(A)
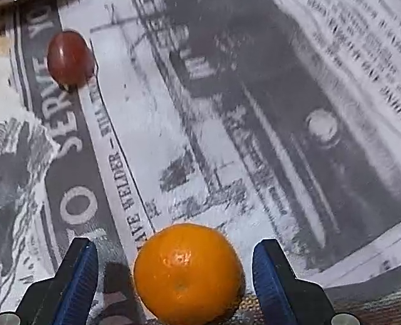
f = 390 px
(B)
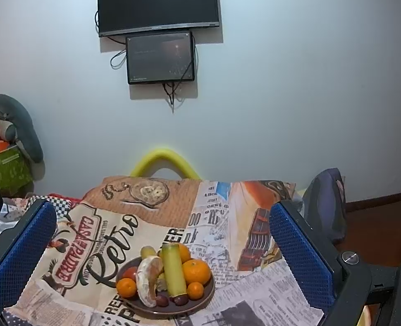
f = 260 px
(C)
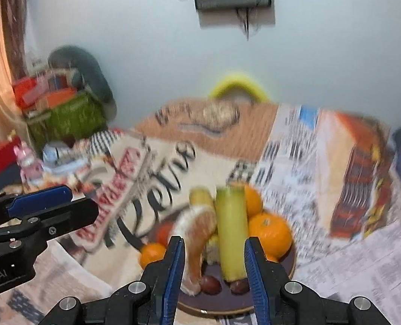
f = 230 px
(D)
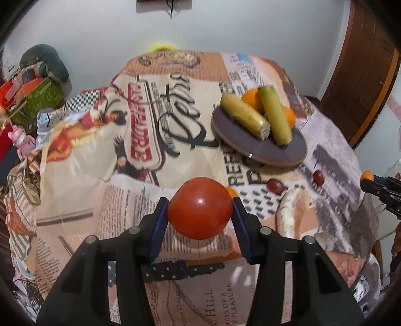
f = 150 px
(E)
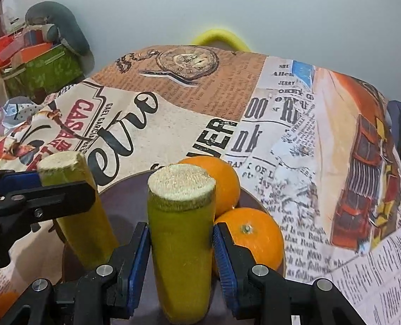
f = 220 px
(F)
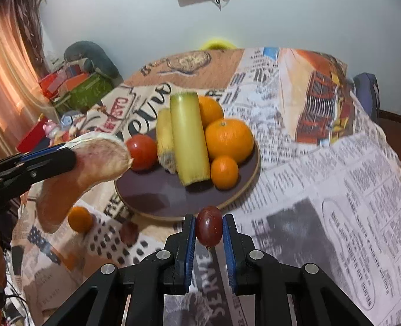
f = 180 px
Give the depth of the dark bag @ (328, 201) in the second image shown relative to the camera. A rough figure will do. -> Roughly 56 in
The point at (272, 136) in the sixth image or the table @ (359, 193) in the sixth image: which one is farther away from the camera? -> The point at (272, 136) in the sixth image
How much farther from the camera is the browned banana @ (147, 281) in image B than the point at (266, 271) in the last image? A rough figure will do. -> 14 in
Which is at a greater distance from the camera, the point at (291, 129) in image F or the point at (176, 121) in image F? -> The point at (291, 129) in image F
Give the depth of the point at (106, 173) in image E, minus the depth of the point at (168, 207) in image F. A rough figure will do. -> 3 in
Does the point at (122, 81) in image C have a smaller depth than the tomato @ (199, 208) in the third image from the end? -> Nope
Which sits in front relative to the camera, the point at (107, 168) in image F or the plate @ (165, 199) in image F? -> The point at (107, 168) in image F
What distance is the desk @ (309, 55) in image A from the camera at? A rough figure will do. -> Roughly 7 in
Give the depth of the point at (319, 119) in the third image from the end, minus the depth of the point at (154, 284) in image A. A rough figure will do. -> 9 in
